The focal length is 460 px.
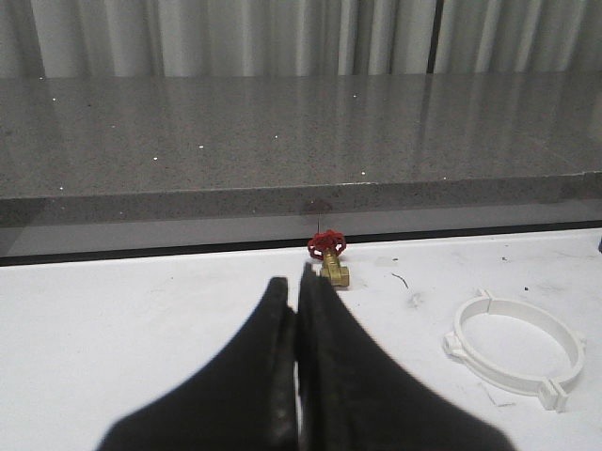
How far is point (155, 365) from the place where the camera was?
456 mm

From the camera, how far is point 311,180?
0.614 metres

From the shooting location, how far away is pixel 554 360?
46.9cm

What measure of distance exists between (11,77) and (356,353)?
4.225 ft

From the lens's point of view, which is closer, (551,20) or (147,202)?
(147,202)

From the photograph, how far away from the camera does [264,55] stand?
3.779 ft

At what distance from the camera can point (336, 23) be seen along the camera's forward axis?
1134 mm

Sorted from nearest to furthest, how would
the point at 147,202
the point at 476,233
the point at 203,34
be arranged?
the point at 147,202, the point at 476,233, the point at 203,34

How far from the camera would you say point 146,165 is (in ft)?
2.141

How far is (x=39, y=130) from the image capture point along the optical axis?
0.779 metres

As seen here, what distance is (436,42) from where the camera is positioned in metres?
1.186

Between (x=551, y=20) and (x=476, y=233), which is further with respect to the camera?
(x=551, y=20)

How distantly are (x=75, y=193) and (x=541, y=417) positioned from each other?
55.5cm

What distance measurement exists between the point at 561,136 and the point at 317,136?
40.6cm

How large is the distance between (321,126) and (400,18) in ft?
1.684

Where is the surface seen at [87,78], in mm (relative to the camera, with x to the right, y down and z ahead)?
(-512, -301, 1109)

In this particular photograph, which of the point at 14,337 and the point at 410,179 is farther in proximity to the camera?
the point at 410,179

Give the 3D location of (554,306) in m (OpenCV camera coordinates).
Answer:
(0.294, 0.119, 0.542)

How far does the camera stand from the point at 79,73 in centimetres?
112.4

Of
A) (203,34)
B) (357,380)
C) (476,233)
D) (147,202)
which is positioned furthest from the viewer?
(203,34)

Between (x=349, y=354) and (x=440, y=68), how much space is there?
48.92 inches

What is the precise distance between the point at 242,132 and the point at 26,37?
0.668 metres

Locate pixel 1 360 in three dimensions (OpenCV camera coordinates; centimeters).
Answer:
(-29.7, 15.4, 45.8)
